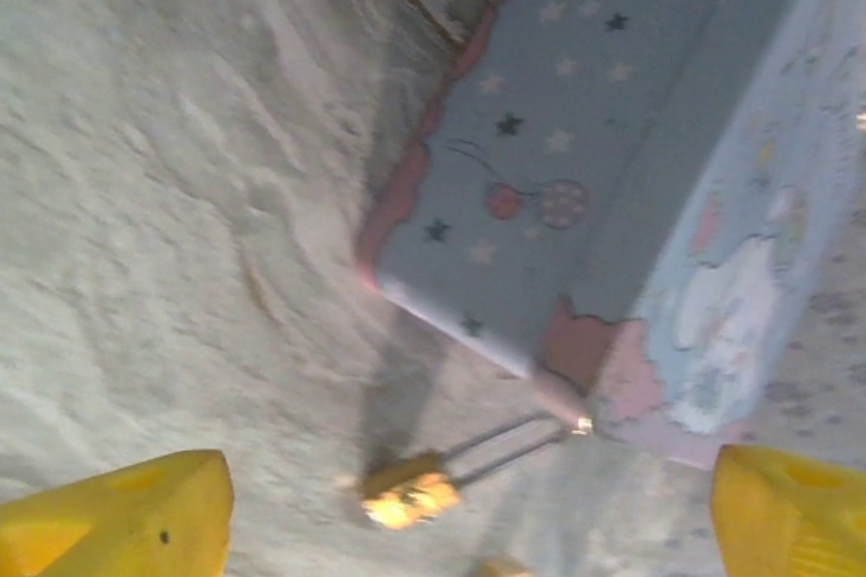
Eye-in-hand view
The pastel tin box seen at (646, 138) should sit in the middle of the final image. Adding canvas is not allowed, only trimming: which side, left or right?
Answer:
Left
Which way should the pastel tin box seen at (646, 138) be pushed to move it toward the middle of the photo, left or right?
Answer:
Left
